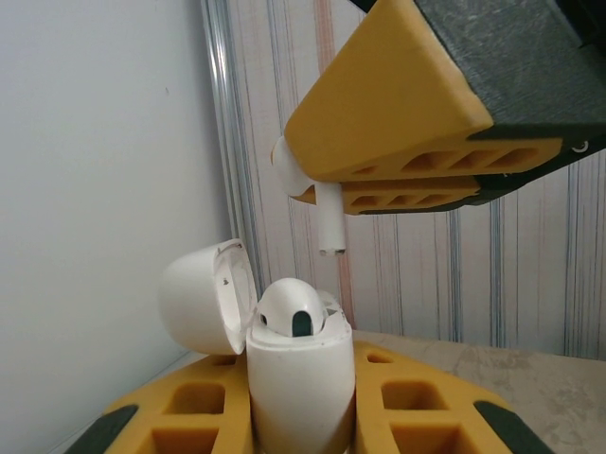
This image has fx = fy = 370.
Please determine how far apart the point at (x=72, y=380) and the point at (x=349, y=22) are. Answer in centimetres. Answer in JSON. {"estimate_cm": 81.1}
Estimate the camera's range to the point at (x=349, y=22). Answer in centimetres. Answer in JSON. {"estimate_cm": 71.0}
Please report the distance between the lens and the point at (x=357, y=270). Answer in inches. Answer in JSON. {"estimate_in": 31.8}
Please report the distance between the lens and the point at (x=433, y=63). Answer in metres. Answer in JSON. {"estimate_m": 0.069}
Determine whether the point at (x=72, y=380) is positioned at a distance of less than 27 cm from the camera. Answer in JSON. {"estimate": false}
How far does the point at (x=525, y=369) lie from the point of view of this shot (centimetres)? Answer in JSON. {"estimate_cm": 57.3}
